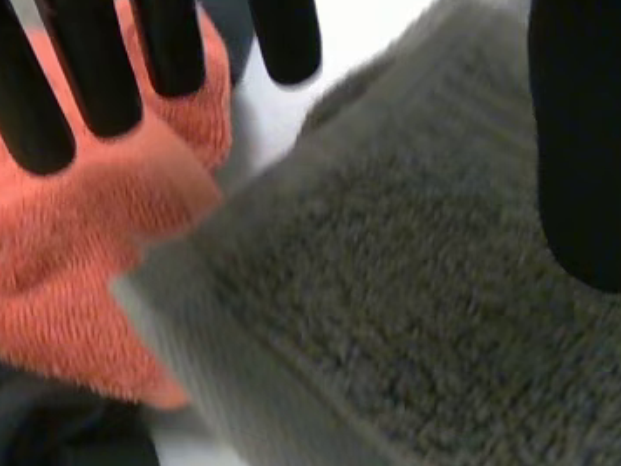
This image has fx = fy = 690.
### Check if the surface at column 253, row 75 is closer to camera than the surface at column 60, row 451. Answer yes or no.
no

### Depth estimate for the surface at column 267, row 98, please. (in centimetres) Number only.
27.8

### If you measured from the camera, would the surface at column 372, row 0 or the surface at column 74, row 388 be closer?
surface at column 74, row 388

### Depth to the surface at column 149, row 170, please. (in centimetres) Number only.
18.7

### I'd like the distance from the camera to the surface at column 60, row 259. (in centimetres) Number only.
18.3

